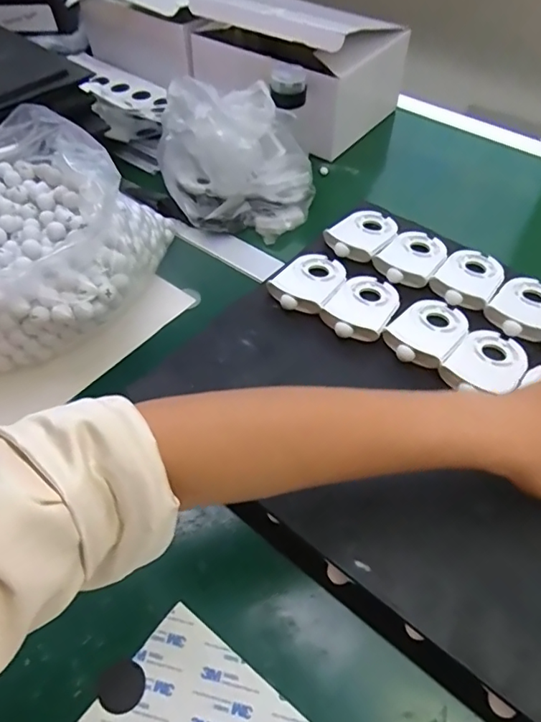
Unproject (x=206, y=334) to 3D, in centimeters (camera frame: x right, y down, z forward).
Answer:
(-5.9, -2.5, 47.3)

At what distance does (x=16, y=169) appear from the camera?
520mm

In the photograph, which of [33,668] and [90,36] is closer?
[33,668]

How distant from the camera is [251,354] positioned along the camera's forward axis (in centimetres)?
46.7

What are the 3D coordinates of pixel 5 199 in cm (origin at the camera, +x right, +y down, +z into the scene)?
(-25.4, -15.4, 49.6)

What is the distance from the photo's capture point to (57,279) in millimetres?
421

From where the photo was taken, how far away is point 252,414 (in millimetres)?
282

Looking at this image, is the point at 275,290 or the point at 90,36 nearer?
the point at 275,290

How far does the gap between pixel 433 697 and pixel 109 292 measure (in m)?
0.375

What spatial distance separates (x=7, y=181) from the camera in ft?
1.682

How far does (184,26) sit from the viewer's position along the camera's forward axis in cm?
74.8

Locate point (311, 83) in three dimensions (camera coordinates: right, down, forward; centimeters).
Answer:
(5.1, -34.9, 65.3)

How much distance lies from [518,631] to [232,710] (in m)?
0.185

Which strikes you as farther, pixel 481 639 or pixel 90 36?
pixel 90 36

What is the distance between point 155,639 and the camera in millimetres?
344

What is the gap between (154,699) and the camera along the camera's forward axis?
324 millimetres

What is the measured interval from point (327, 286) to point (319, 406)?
24.5 centimetres

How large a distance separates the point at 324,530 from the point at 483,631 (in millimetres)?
114

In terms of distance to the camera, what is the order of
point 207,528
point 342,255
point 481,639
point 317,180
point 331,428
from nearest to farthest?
1. point 331,428
2. point 481,639
3. point 207,528
4. point 342,255
5. point 317,180

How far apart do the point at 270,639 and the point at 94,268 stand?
0.320m

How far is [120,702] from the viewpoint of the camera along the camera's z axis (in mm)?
323

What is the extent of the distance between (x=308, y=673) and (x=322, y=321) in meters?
0.282

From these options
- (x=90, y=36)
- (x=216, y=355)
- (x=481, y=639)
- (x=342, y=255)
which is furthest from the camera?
(x=90, y=36)
